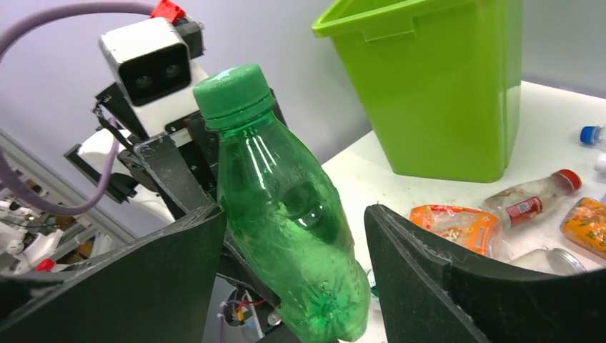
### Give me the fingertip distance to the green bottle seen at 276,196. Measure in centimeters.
2.7 centimeters

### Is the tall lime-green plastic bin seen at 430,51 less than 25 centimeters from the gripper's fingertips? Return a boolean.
false

